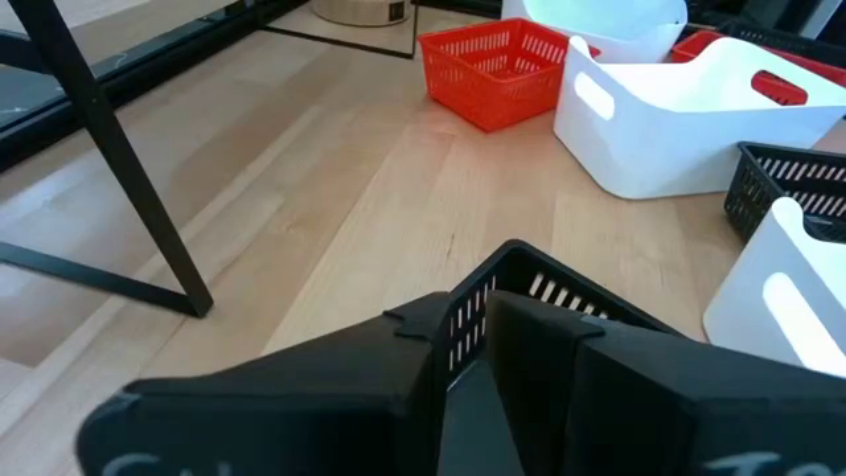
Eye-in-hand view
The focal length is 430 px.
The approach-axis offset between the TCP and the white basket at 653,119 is 23.3 centimeters.
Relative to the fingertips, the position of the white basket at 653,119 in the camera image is higher.
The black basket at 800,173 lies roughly 37.9 centimeters from the fingertips.
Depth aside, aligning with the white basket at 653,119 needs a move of 15.8 centimeters right and 3.4 centimeters up.
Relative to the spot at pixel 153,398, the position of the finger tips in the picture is higher.
